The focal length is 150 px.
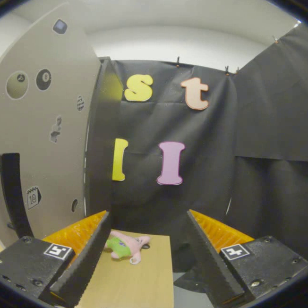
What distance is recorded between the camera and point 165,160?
3.012 feet

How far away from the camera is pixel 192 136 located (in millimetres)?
890

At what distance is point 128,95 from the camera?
3.020 ft

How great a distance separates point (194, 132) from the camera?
886mm

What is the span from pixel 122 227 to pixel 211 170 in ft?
2.489

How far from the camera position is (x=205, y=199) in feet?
2.934

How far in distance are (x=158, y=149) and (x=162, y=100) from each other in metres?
0.359

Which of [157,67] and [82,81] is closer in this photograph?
[82,81]

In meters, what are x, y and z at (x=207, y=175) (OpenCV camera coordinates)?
(0.332, 0.151, 0.893)

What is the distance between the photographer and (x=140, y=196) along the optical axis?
0.937 m

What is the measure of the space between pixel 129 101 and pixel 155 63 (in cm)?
39.8

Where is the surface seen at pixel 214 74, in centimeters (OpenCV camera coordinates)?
(43.3, -63.7, 85.8)

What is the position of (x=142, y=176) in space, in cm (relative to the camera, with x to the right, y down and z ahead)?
(-7.1, 15.6, 93.5)

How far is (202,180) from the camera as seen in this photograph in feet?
2.943

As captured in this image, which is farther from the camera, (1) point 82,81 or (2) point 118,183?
(2) point 118,183

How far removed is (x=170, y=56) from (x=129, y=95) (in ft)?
1.573

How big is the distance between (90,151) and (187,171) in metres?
0.621

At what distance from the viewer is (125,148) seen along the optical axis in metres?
0.932

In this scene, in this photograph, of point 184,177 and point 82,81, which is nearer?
point 82,81

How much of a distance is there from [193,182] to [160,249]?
0.509 metres

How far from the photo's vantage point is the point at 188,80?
34.64 inches
